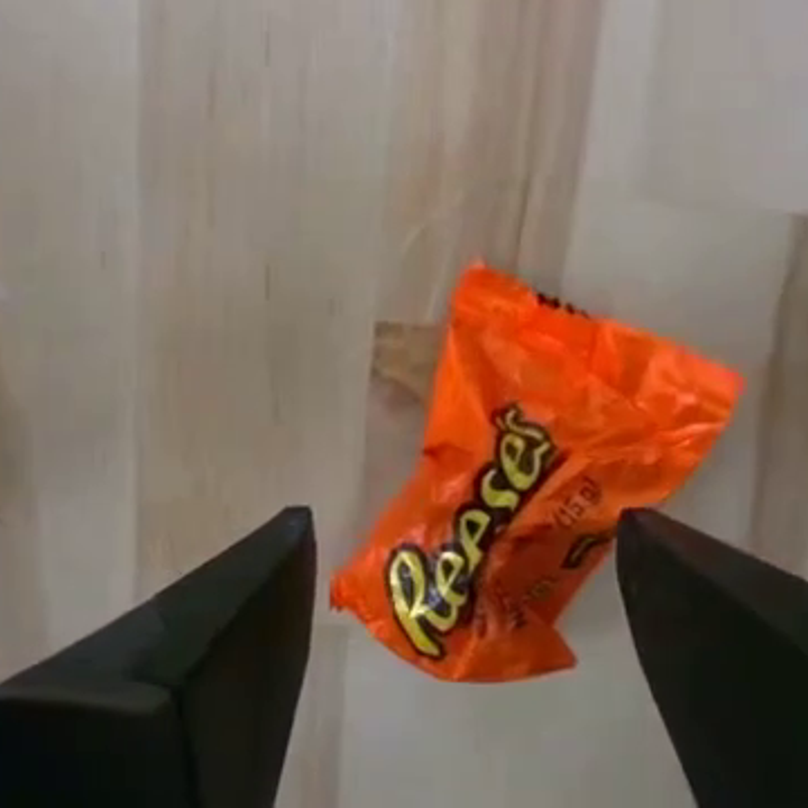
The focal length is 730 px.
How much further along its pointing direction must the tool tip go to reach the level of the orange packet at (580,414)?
Measured along the approach axis, the fingertips are short of the orange packet at (580,414) by 1.8 centimeters.
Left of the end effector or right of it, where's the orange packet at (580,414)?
From the hand's current position, the orange packet at (580,414) is to the right.
